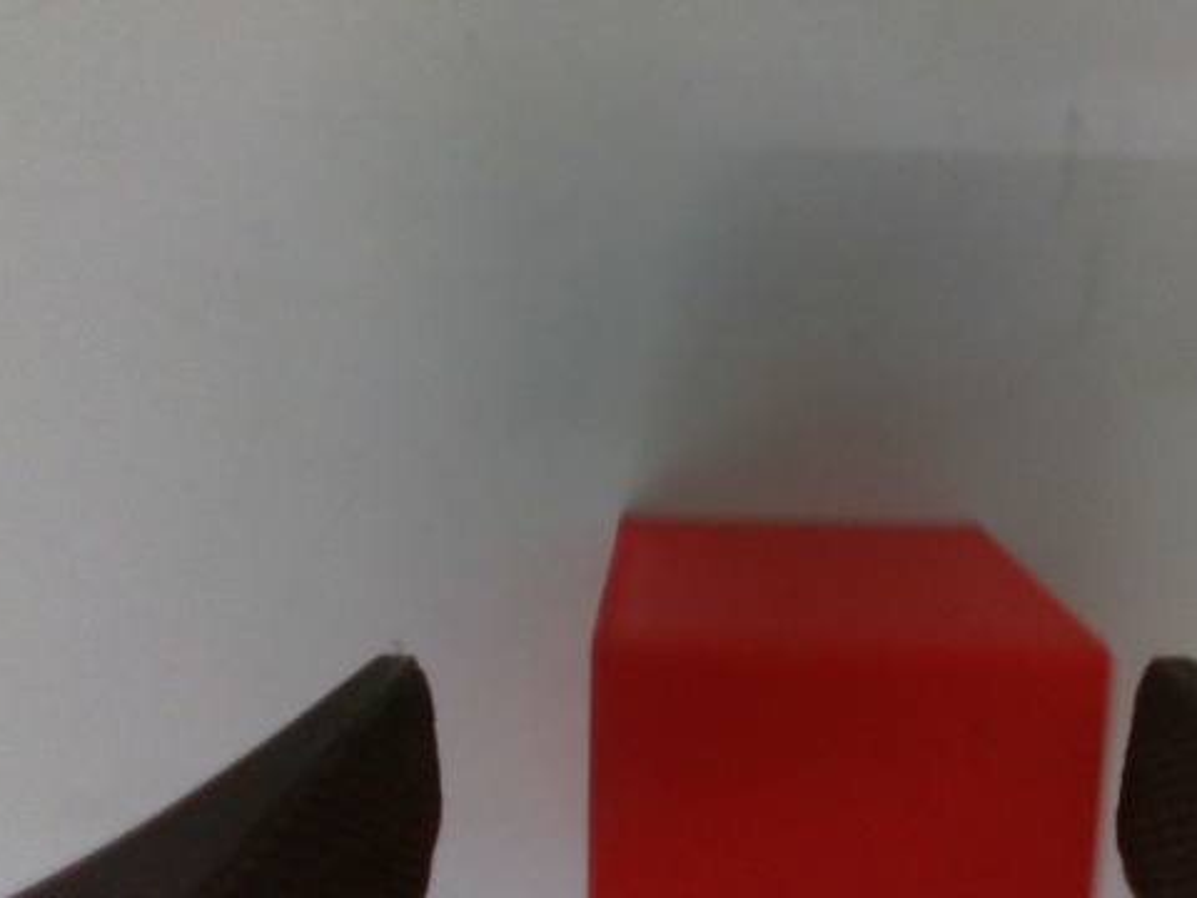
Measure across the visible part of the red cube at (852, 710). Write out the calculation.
True size ≈ 5.4 cm
Edge pixels: (591, 706), (1105, 715)
Size in pixels = √((1105 − 591)² + (715 − 706)²) = 514 px
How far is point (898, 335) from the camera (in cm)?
14.6
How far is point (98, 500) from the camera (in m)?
0.15
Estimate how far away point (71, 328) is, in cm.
14.2
